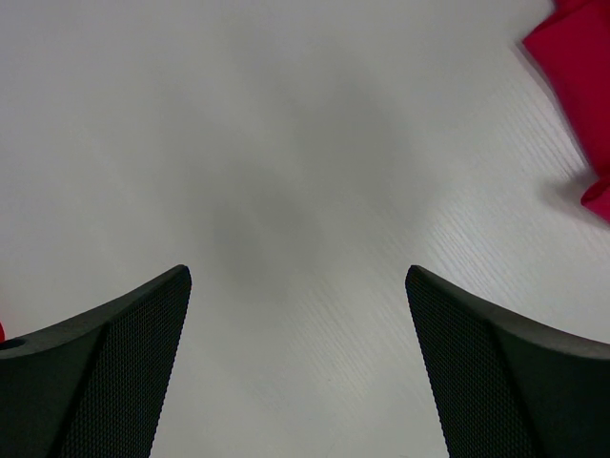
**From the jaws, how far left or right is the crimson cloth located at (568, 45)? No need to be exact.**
right: 147 mm

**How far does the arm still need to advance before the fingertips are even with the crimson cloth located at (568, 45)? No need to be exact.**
approx. 123 mm

